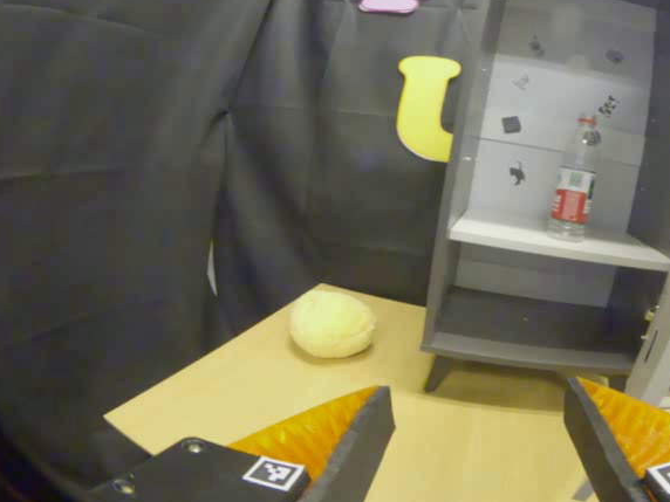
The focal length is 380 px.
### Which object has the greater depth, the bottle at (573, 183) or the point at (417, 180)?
The point at (417, 180).

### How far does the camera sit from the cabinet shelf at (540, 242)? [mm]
501 millimeters.

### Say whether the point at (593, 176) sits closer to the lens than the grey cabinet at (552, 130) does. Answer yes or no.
Yes.

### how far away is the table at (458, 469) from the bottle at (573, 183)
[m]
0.55 meters.

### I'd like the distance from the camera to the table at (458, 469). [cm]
45 centimeters.

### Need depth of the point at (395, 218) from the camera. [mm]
979 millimeters.

